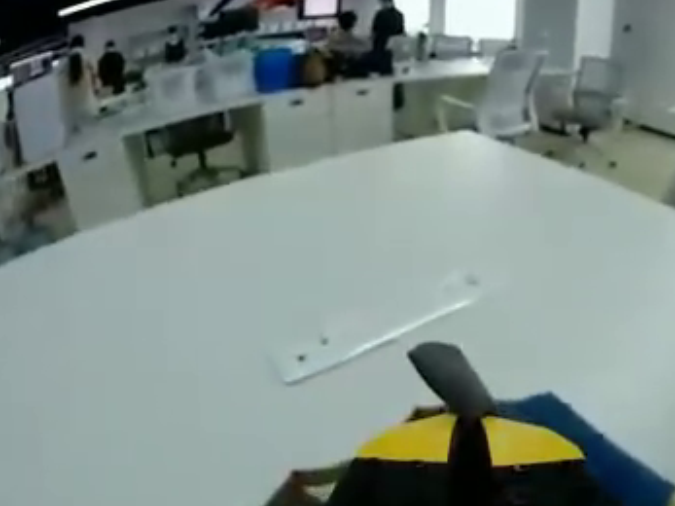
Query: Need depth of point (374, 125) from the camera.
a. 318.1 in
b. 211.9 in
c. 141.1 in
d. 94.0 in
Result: d
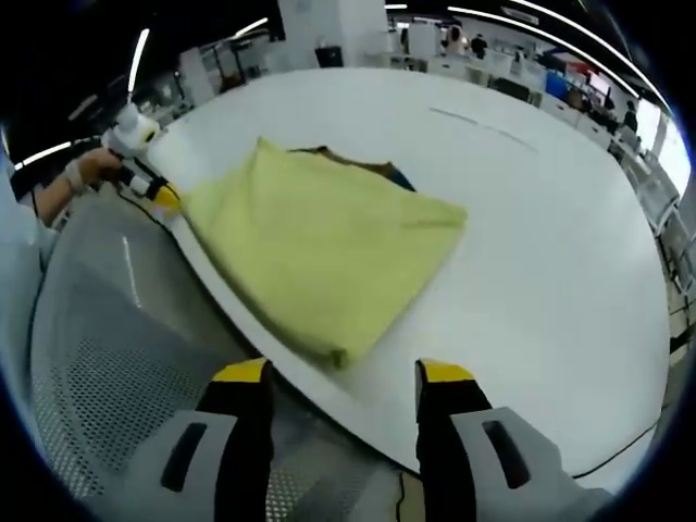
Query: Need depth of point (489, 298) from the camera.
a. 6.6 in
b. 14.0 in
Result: a
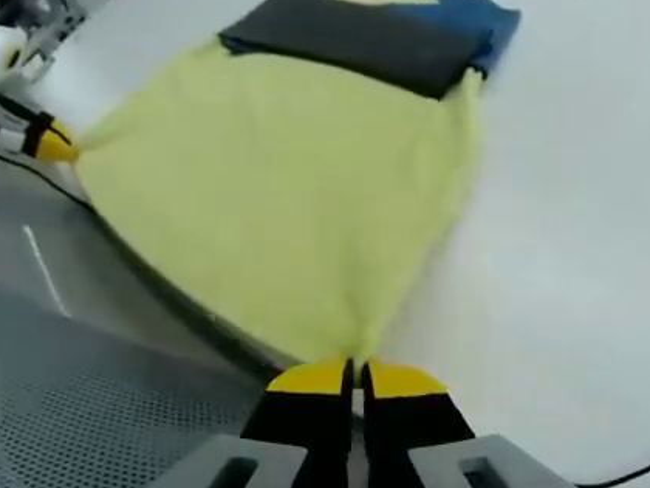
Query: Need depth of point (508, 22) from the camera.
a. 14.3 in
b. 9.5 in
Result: b
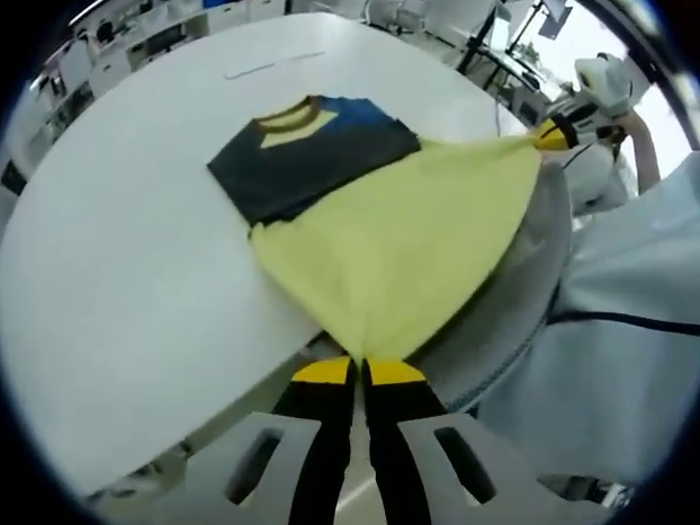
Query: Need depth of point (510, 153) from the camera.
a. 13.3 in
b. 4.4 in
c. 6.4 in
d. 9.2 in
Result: d
